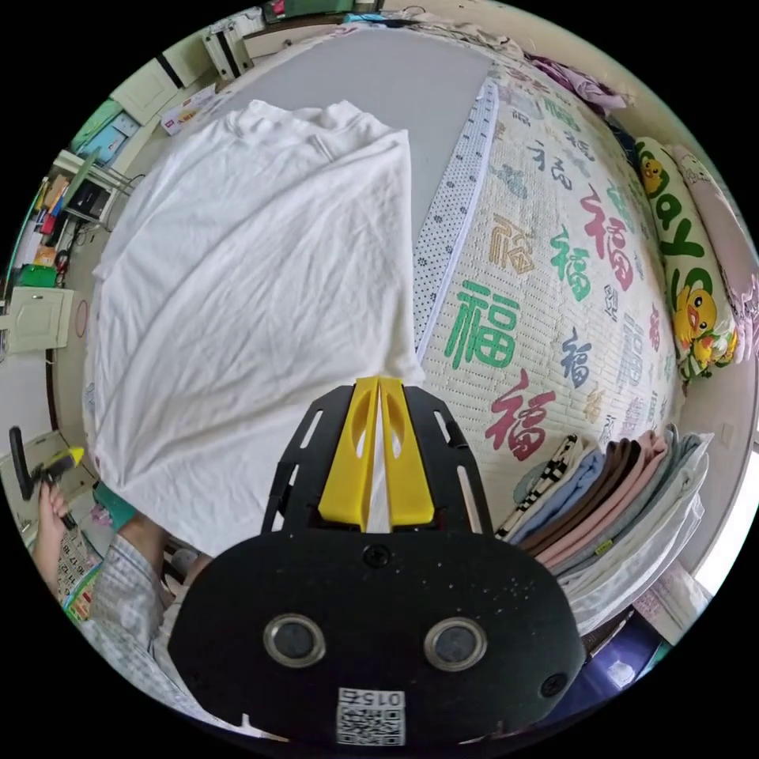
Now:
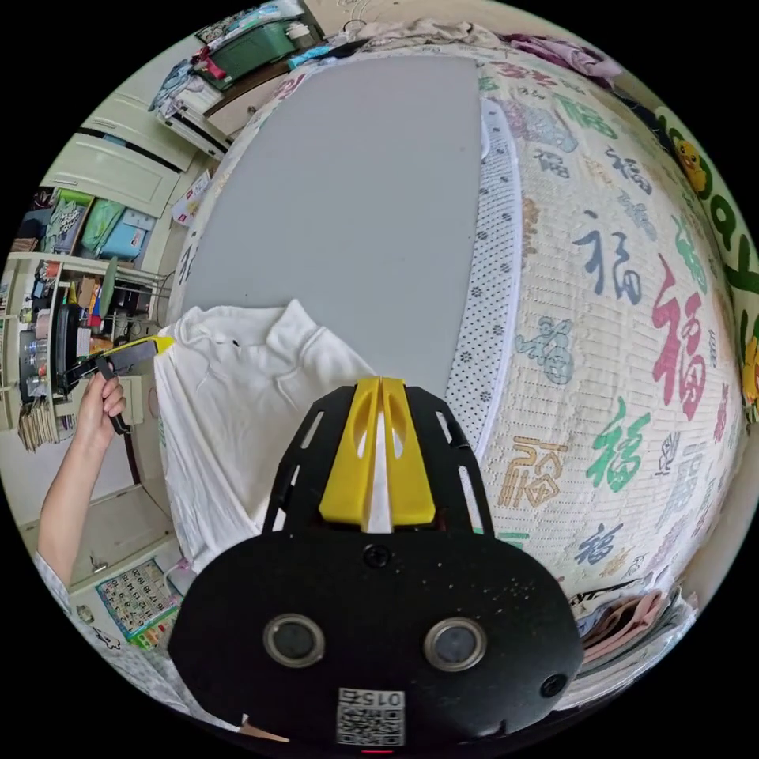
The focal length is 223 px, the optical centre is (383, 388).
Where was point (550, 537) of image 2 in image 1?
[524, 325]
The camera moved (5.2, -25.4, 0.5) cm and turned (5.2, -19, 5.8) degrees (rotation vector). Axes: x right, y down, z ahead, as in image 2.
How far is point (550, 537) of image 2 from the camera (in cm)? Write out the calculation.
In image 1: (524, 325)
Lens distortion: too large to triangulate
Depth by eye ≈ 17.8 cm
